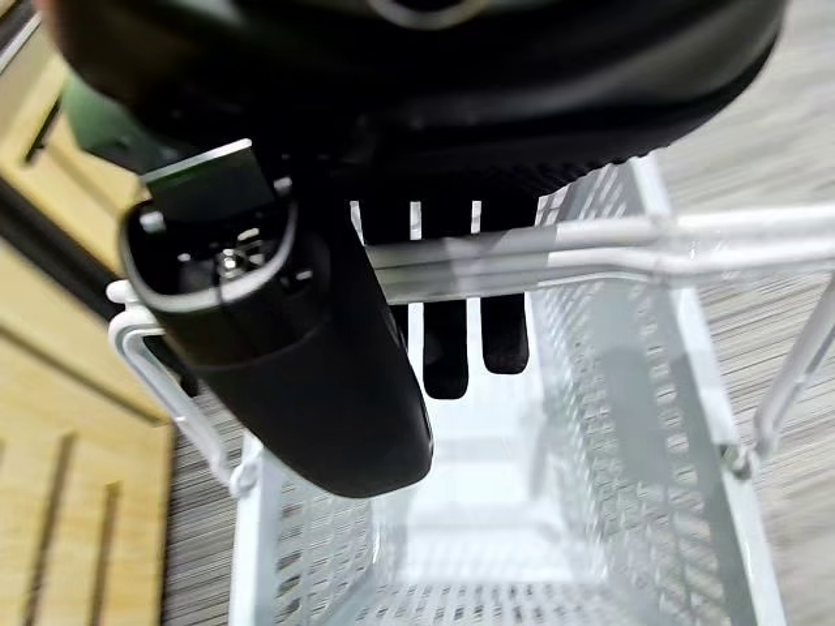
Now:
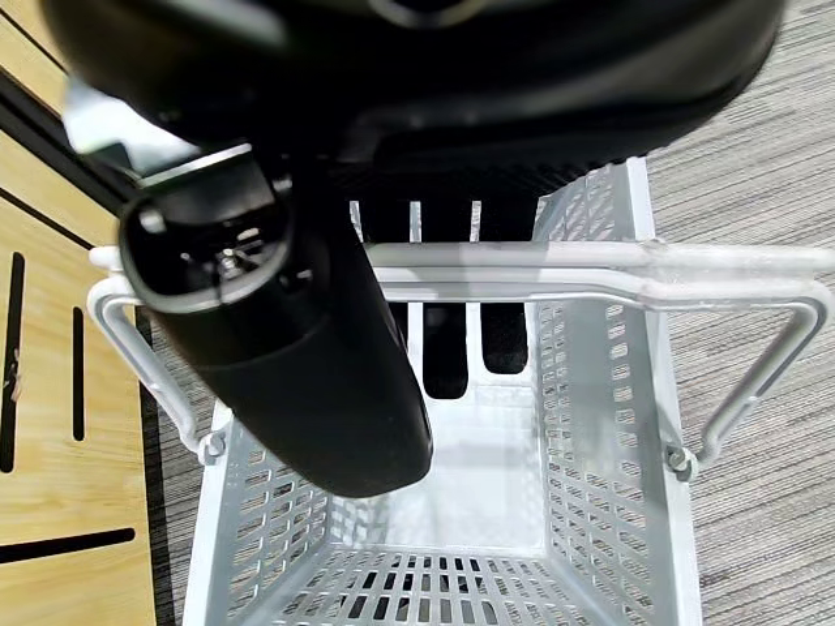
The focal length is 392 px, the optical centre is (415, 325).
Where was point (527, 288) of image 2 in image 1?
moved
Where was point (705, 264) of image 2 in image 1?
moved
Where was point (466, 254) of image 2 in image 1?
moved
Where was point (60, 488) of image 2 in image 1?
out of view
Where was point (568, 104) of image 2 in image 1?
on the gripper
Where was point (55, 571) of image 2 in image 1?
out of view
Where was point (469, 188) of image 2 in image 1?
on the gripper
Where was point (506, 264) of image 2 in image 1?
moved
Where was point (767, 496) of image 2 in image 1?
out of view
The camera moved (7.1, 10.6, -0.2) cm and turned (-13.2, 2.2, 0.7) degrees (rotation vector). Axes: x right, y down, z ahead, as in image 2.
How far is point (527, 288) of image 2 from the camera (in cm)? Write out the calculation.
In image 1: it moved, so can't triangulate
Depth by eye ≈ 10.4 cm
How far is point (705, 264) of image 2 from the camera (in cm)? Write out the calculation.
In image 1: it moved, so can't triangulate
Depth by eye ≈ 10.4 cm
